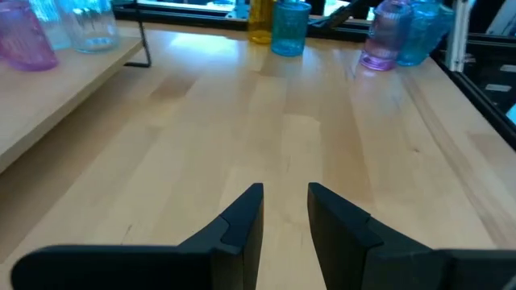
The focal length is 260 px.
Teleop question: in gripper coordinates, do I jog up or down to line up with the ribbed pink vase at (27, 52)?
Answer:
up
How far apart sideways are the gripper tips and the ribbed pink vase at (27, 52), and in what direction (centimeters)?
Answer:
left 27.4 centimeters
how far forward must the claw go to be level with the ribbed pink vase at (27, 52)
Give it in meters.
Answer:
0.214 meters
